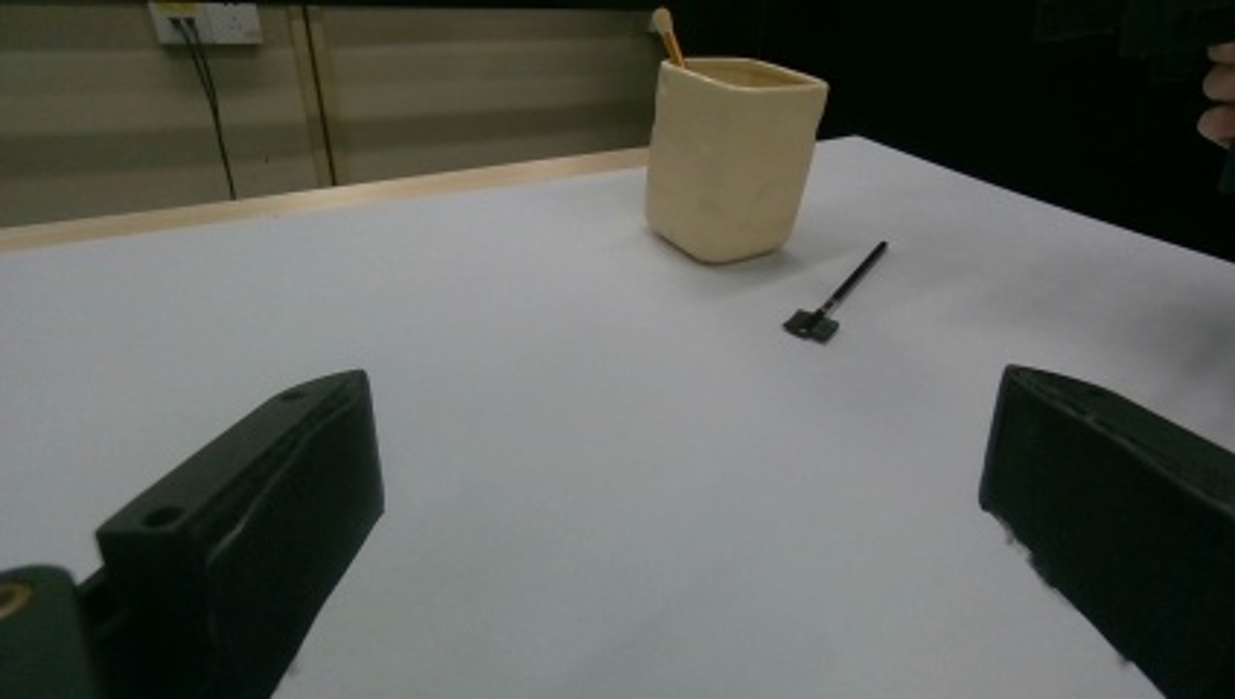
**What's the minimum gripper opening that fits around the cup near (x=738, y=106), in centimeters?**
9.9 cm

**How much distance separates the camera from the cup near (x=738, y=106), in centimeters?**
34.4 cm

